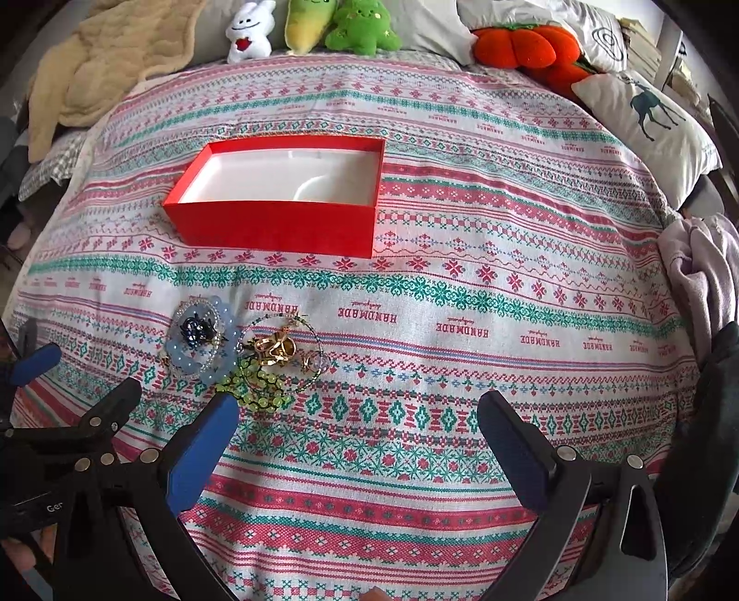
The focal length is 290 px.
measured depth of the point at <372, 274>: 8.3 in
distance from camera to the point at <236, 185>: 8.8 in
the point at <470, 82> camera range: 13.3 in
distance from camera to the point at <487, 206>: 10.0 in
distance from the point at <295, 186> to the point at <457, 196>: 6.3 in
